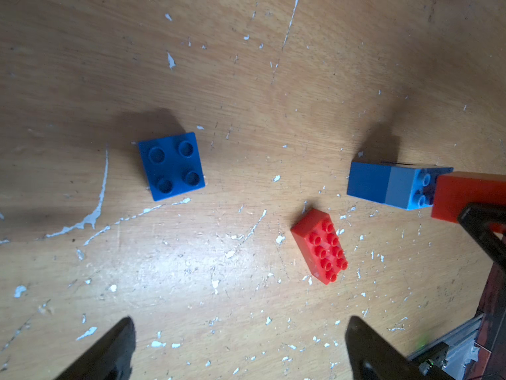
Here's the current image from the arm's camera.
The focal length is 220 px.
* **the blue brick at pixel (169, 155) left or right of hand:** Left
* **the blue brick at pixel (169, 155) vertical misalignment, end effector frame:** Up: 5 centimeters
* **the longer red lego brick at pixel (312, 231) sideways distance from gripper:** Right: 7 centimeters
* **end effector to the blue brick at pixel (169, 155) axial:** 6 centimeters
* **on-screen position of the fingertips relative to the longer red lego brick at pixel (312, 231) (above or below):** Below
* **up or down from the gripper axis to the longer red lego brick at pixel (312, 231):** Down
